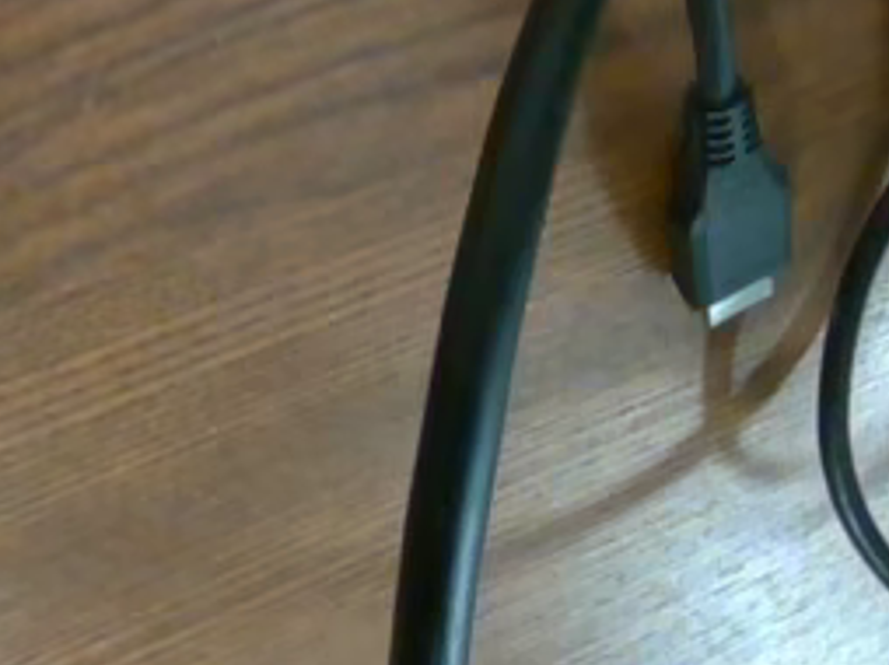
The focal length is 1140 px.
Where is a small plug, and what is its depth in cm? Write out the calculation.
Position in the image: (733, 183)
Edges: (670, 204), (789, 204)
Span in pixels = 789 - 670 = 119 px
Actual span ~ 2.2 cm
Distance = focal length * actual span / span in pixels = 1140 * 2.2 / 119 = 21.1 cm
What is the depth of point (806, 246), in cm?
21.8
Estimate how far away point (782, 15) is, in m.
0.199
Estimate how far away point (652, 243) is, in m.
0.206
